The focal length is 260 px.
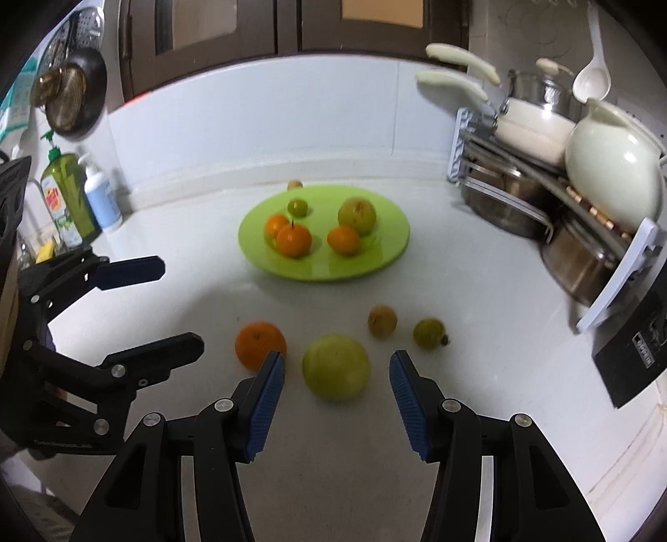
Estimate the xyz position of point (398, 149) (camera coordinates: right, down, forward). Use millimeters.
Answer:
(120, -269, 443)

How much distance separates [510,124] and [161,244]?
57.1 cm

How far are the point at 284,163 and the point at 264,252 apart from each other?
0.239 m

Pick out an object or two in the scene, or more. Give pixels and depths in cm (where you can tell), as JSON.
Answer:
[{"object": "small green fruit", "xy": [428, 332], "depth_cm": 20.0}, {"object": "green plate", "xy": [388, 250], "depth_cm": 28.0}, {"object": "large green apple", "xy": [336, 367], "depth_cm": 16.0}, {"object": "white kettle", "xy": [613, 175]}, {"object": "small brown fruit", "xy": [382, 320], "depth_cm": 20.9}]

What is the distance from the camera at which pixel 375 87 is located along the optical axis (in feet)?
1.149

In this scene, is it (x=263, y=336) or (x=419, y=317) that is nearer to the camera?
(x=263, y=336)

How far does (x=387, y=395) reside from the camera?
0.184 meters

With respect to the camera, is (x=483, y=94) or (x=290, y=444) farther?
(x=483, y=94)

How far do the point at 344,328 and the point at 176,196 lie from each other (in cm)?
45.7

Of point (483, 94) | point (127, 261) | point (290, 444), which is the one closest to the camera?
point (127, 261)

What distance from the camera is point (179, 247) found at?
12.73 inches

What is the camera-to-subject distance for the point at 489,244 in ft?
1.060

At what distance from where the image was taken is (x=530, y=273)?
282 millimetres

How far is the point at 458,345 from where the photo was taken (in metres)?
0.213

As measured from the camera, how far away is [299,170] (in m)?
0.445

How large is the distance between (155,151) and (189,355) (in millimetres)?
497

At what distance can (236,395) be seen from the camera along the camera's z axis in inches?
3.28

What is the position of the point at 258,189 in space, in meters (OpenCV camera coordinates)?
(-0.149, -0.184, 0.444)
